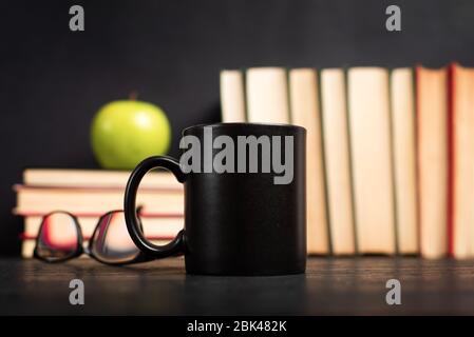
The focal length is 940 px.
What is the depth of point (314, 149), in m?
0.939
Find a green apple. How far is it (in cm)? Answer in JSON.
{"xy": [129, 134], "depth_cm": 97.3}
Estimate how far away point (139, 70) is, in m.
1.074
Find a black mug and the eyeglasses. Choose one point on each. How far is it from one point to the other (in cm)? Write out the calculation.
Black mug: at (234, 199), depth ≈ 67.1 cm
Eyeglasses: at (98, 246), depth ≈ 78.5 cm
Offset across the image ≈ 12.2 cm
Depth offset = 78.5 - 67.1 = 11.4 cm
Total distance = √(offset across the image² + depth offset²) = √(12.2² + 11.4²) = 16.7 cm
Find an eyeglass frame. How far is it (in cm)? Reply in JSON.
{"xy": [81, 240], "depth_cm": 80.6}
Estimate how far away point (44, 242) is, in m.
0.836
